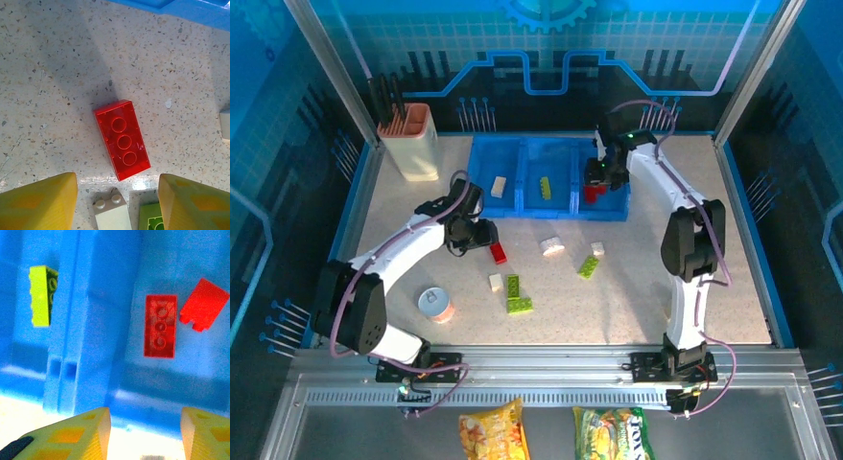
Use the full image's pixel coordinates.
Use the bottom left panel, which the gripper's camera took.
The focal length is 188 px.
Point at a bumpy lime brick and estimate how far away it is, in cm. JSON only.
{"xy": [41, 297], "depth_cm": 19.9}
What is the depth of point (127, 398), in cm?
22.3
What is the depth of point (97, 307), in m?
0.127
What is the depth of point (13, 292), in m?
0.232
